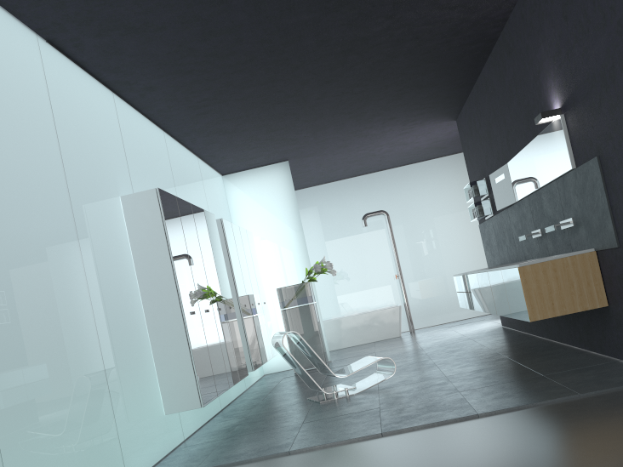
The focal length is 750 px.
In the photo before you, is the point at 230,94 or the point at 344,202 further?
the point at 344,202

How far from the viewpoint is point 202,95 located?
29.4ft

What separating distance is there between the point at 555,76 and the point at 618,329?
2.46 metres

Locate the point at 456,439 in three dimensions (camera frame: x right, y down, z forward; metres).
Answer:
(1.03, 1.46, 5.30)

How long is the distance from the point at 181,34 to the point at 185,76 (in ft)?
3.85

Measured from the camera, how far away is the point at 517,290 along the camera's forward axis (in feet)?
24.5

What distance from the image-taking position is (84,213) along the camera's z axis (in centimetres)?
640

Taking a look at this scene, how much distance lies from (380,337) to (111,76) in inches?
394

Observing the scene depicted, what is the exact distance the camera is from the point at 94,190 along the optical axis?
6808mm

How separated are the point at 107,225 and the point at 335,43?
3.15m

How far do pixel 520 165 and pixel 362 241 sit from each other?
8422 millimetres

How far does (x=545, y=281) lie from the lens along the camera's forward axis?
7161mm

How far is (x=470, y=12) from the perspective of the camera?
8.14 m

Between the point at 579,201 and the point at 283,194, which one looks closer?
the point at 579,201

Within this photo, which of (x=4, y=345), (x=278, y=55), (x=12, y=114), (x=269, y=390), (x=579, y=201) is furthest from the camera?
(x=269, y=390)

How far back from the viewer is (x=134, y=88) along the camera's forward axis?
8.19m

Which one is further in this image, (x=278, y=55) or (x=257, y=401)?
(x=257, y=401)

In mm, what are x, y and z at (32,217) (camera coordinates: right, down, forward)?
(-1984, -115, 5350)

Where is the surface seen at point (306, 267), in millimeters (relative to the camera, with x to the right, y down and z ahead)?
(-87, 626, 13806)

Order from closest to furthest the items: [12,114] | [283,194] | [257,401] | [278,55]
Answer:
[12,114], [278,55], [257,401], [283,194]

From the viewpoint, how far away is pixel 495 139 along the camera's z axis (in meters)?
10.7

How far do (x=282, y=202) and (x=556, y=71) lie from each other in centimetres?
730

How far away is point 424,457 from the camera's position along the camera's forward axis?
4973 millimetres
